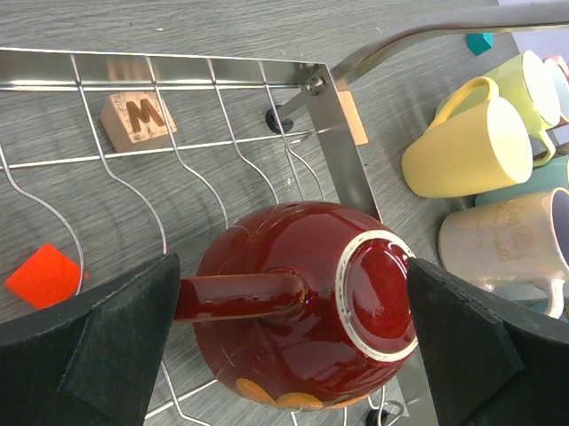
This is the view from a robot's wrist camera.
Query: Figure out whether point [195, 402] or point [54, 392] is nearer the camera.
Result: Point [54, 392].
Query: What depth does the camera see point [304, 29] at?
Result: 14.4 inches.
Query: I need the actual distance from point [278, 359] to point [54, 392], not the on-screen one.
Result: 3.6 inches.
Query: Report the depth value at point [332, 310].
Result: 5.7 inches.
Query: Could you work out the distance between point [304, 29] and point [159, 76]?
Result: 8.1 inches.
